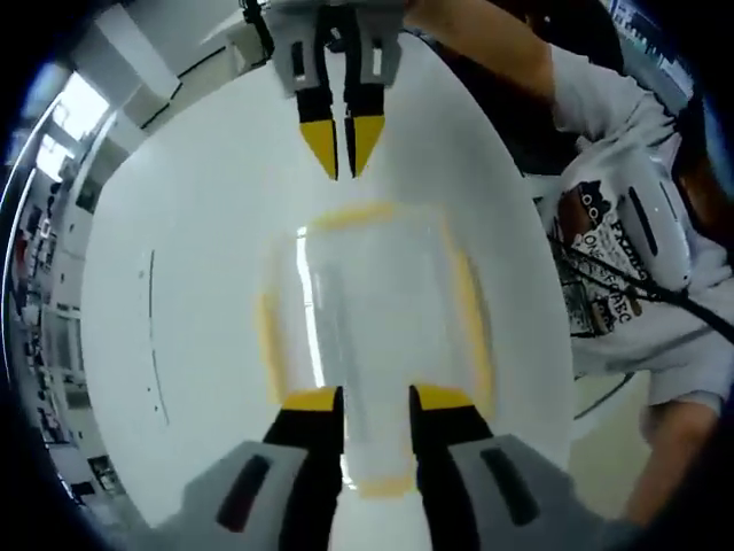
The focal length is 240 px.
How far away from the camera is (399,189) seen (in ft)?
0.821

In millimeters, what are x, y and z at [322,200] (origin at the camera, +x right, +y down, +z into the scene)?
(-57, -83, 258)

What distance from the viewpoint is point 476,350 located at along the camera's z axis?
20.6 cm

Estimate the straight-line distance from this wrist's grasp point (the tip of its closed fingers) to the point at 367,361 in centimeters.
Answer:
9.6

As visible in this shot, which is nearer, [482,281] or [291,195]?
[482,281]

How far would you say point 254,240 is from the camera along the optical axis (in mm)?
258

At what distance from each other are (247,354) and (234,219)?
0.549 feet

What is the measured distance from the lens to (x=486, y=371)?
0.658ft

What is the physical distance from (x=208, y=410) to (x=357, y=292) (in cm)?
25.1

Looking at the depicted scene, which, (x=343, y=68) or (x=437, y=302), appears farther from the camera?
(x=343, y=68)

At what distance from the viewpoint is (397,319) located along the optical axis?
22.1 centimetres

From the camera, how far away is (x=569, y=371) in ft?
0.611

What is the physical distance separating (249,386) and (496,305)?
27.3 cm

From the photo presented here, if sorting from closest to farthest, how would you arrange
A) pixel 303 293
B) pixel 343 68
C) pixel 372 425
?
pixel 372 425
pixel 303 293
pixel 343 68

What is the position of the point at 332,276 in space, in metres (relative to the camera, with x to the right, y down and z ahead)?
(-0.041, 0.002, 0.237)

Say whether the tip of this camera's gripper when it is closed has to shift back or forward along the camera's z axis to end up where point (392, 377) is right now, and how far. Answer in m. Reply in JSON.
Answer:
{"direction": "forward", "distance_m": 0.085}

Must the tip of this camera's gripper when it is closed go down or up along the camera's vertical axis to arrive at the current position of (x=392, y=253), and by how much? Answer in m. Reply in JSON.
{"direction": "up", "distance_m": 0.071}

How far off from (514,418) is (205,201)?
481 millimetres

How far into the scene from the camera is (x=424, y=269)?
0.750 feet

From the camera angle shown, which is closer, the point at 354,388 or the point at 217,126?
the point at 354,388

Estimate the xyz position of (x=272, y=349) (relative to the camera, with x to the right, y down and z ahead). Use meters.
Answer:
(-0.105, 0.078, 0.228)

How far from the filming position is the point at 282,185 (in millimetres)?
270

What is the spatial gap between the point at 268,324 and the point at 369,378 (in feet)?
0.385

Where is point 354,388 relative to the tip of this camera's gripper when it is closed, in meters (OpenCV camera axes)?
(-0.015, 0.057, 0.087)

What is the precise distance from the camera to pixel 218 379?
0.743 feet

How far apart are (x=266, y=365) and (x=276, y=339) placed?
0.032 m

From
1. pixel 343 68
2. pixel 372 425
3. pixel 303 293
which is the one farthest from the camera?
pixel 343 68
